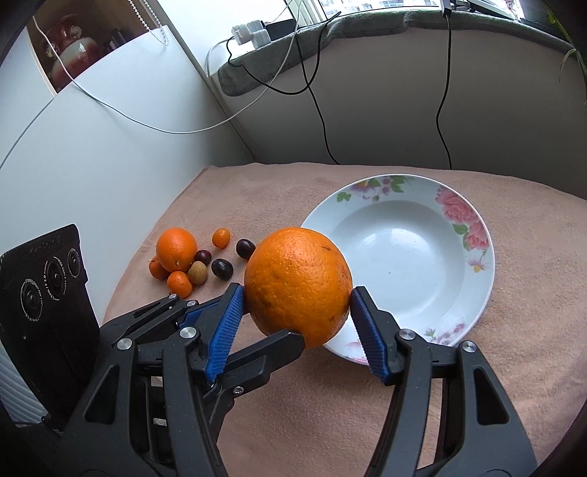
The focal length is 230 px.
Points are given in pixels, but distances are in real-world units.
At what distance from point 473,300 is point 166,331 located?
212 mm

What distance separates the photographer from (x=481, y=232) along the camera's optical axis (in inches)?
5.46

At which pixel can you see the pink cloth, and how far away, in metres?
(257, 190), 0.350 metres

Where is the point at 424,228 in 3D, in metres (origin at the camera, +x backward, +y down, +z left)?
(-0.188, -0.003, -0.122)

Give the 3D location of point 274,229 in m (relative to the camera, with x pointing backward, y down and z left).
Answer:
(-0.282, -0.002, 0.026)

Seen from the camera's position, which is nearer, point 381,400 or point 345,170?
point 381,400

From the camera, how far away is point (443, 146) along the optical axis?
0.314 m

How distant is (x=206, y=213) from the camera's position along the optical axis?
0.380m

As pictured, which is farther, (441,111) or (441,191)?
(441,111)

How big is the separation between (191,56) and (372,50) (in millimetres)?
423

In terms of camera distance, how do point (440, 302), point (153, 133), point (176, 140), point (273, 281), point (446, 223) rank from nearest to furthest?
1. point (273, 281)
2. point (440, 302)
3. point (446, 223)
4. point (153, 133)
5. point (176, 140)

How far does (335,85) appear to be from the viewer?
0.330 metres

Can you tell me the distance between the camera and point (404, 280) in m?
0.175

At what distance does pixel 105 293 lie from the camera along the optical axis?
33.5cm

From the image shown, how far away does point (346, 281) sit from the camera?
11.5 centimetres

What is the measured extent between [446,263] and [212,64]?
0.613m

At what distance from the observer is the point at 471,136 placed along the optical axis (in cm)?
26.7

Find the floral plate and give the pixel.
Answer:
(473, 293)

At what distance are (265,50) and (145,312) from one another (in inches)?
17.72
